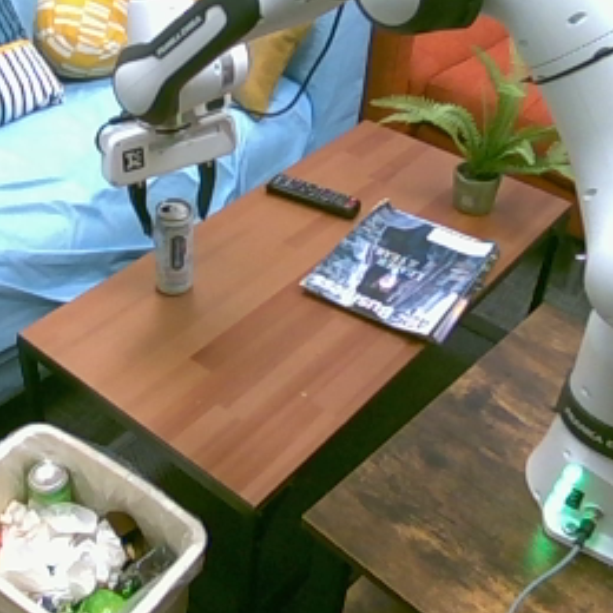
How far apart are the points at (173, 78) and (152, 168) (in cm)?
24.9
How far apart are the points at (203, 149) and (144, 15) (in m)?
0.224
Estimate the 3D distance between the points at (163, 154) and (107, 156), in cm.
8.2
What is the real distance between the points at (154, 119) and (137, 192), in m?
0.213
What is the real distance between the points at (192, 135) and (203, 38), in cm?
29.8
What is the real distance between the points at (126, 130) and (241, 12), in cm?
33.0
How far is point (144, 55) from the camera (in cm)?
107.2
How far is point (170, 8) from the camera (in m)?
1.162
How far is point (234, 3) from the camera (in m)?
0.968
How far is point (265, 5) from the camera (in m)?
0.964
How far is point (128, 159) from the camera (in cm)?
126.2
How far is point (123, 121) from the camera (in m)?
1.248
